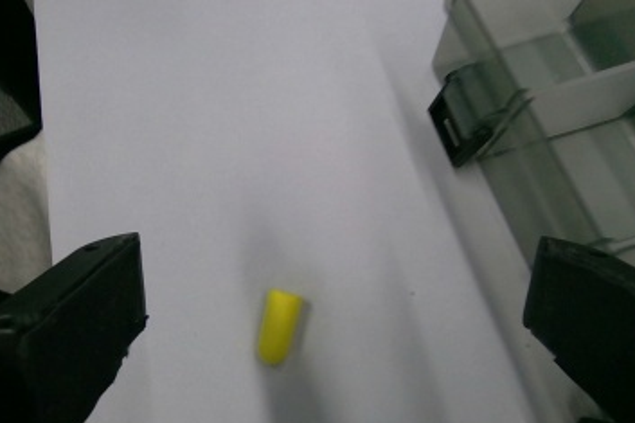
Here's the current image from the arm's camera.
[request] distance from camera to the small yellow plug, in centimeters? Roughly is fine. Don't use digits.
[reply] thirteen centimetres
